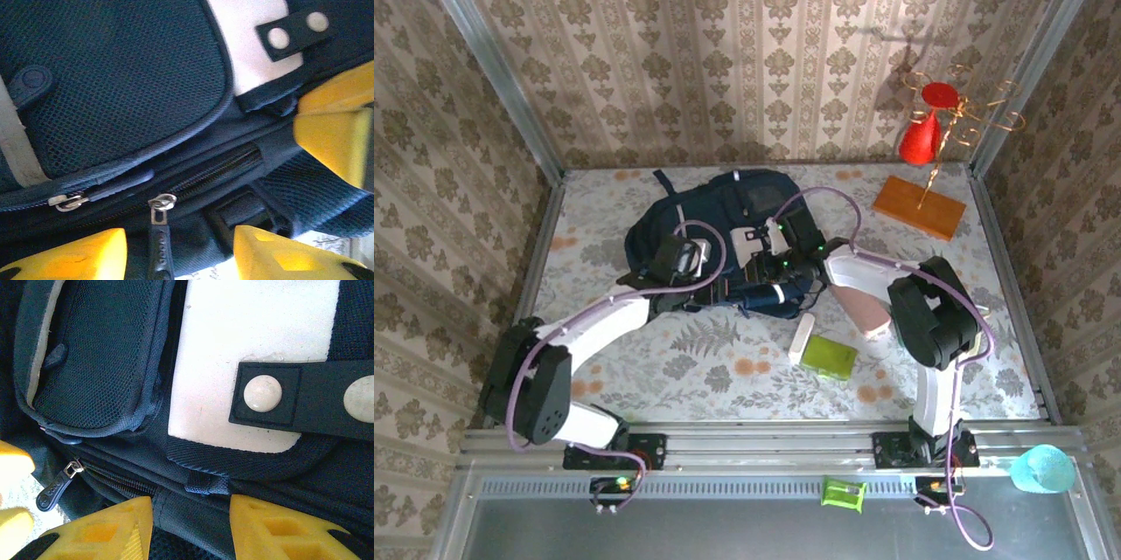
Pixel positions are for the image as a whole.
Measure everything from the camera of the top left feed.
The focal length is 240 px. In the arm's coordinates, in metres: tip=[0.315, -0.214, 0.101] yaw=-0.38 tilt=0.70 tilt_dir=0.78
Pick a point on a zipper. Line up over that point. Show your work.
Zipper: pixel (217, 171)
Spot straight below the gripper: (166, 232)
Gap right in the picture ≈ 0.029 m
Gap up in the picture ≈ 0.028 m
Picture right, in the arm's axes = (cos(yaw), sin(yaw)) = (cos(-0.38), sin(-0.38)) = (0.929, -0.371)
Picture up, in the arm's axes = (-sin(yaw), cos(yaw)) = (0.371, 0.929)
Move = gap right * picture right + gap up * picture up = 0.029 * (0.929, -0.371) + 0.028 * (0.371, 0.929) = (0.037, 0.015) m
New position = tip + move = (0.315, -0.214) + (0.037, 0.015) = (0.352, -0.199) m
Distance to move = sqrt(0.037^2 + 0.015^2) = 0.040 m
Lined up to begin with (within 0.02 m)? 0.040 >= 0.02, so no
